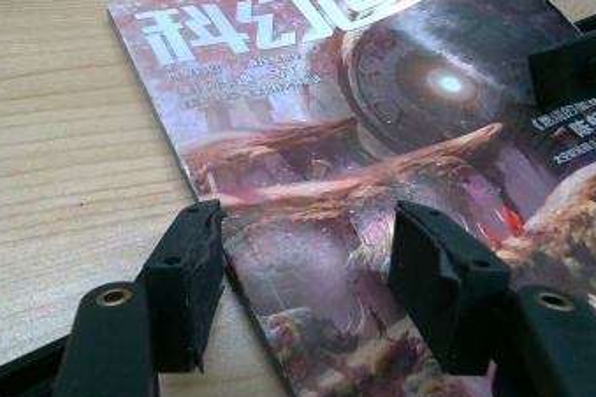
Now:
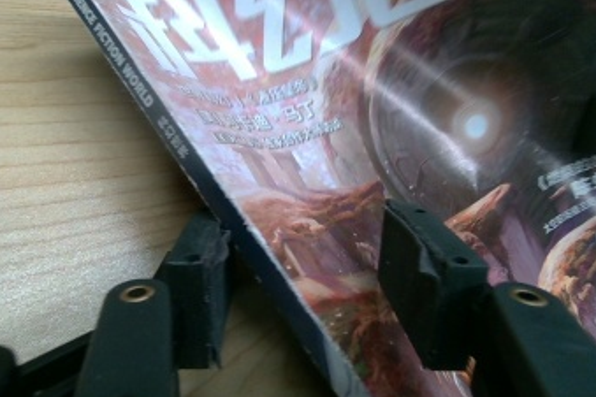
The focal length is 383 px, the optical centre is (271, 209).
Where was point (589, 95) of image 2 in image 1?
moved
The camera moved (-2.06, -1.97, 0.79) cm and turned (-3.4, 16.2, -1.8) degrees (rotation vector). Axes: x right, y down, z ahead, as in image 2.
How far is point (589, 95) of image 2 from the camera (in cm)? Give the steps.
Same point in image 1: it moved, so can't triangulate
Depth ≈ 12.8 cm
